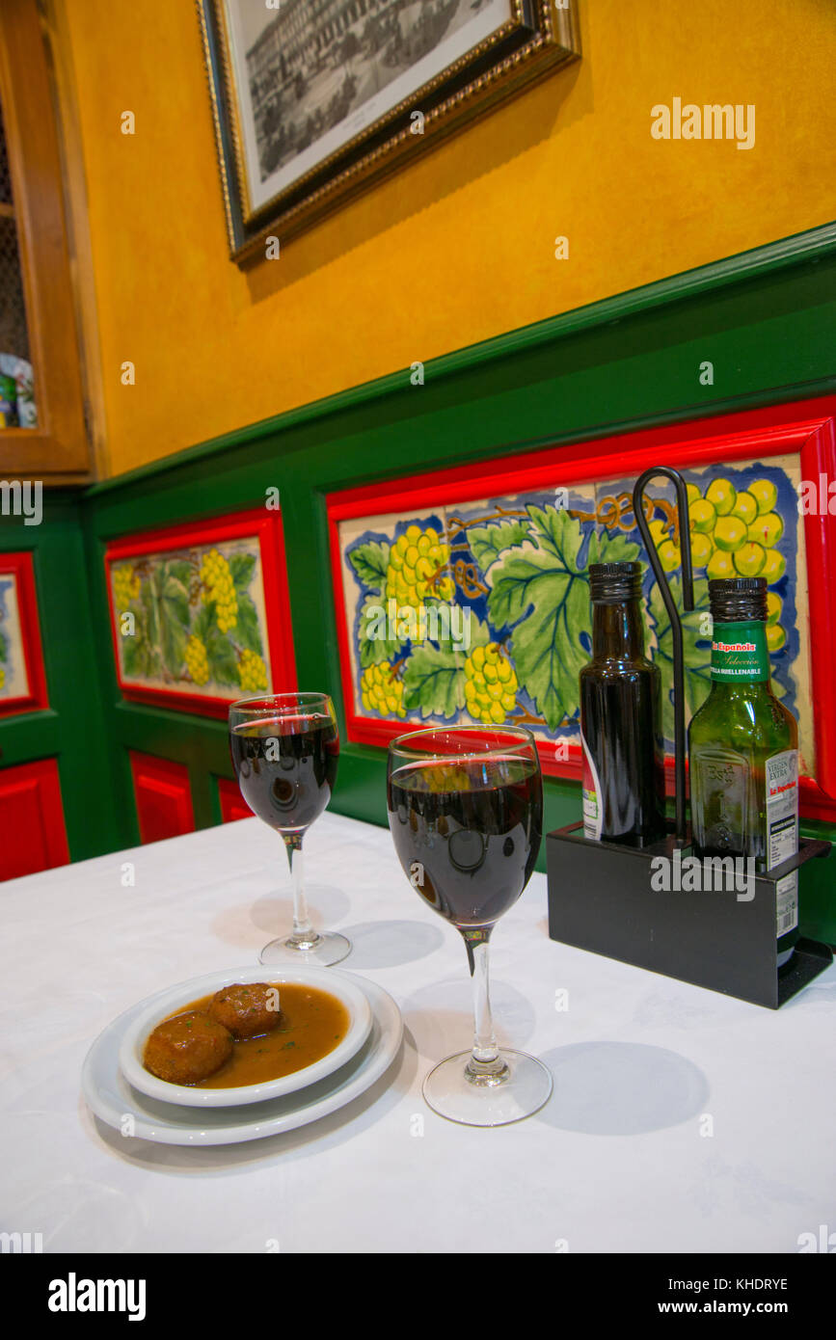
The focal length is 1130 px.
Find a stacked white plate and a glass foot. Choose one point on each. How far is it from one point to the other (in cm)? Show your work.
Stacked white plate: pixel (248, 1103), depth ≈ 47.2 cm
Glass foot: pixel (487, 1093), depth ≈ 50.2 cm
Difference in the image plane ≈ 10.2 cm
Depth difference = 50.2 − 47.2 = 3.0 cm
Straight-line distance = √(difference in the image plane² + depth difference²) = √(10.2² + 3.0²) = 10.6 cm
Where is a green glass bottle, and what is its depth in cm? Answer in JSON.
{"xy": [745, 752], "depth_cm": 60.4}
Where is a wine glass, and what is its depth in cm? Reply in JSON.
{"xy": [471, 887], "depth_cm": 49.2}
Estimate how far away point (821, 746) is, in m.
0.67
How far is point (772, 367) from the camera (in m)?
0.67
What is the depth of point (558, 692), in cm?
84.1
